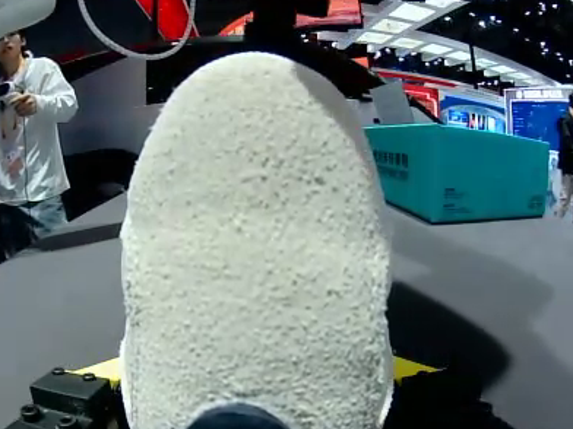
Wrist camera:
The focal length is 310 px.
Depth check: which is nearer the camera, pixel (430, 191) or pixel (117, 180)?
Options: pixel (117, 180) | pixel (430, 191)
pixel (430, 191)
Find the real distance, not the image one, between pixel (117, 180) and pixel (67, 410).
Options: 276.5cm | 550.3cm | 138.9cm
276.5cm
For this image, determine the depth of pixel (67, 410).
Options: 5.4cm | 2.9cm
5.4cm
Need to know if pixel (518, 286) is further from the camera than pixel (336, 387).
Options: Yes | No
Yes
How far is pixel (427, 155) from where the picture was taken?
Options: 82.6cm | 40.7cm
40.7cm
